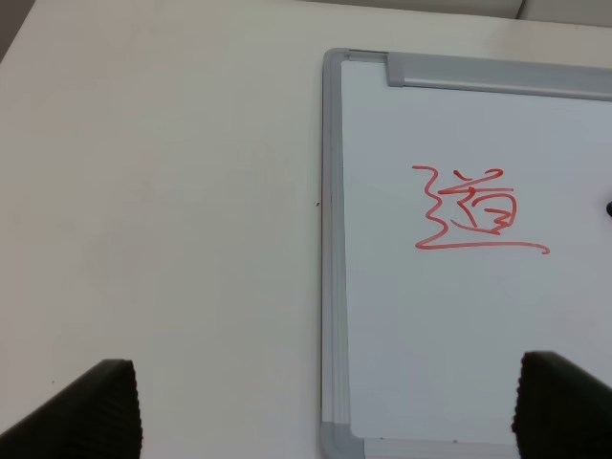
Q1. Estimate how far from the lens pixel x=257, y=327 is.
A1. 38.7 centimeters

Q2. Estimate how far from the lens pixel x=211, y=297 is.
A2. 39.9 centimeters

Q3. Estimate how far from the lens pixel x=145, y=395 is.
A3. 35.2 centimeters

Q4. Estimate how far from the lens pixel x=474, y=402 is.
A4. 36.6 centimeters

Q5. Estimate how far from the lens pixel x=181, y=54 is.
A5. 56.4 centimeters

